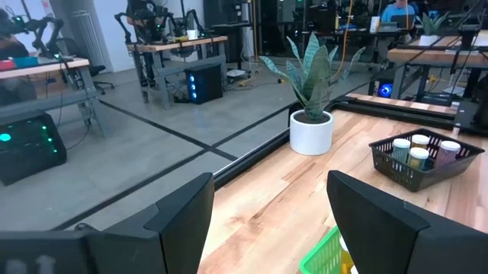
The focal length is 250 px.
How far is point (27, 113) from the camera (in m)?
1.84
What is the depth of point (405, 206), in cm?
6.9
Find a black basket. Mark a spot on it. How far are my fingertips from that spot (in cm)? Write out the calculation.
Where the fingertips would meet: pixel (269, 182), depth ≈ 11.0 cm
Black basket: pixel (415, 179), depth ≈ 40.4 cm
Ahead = object depth − fingertip depth = 40.4 − 11.0 = 29.4 cm
Right of the fingertips ≈ 27.0 cm
Down from the fingertips ≈ 4.7 cm
Straight-line distance = √(ahead² + right² + down²) = √(29.4² + 27.0² + 4.7²) = 40.2 cm
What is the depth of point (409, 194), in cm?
41.2
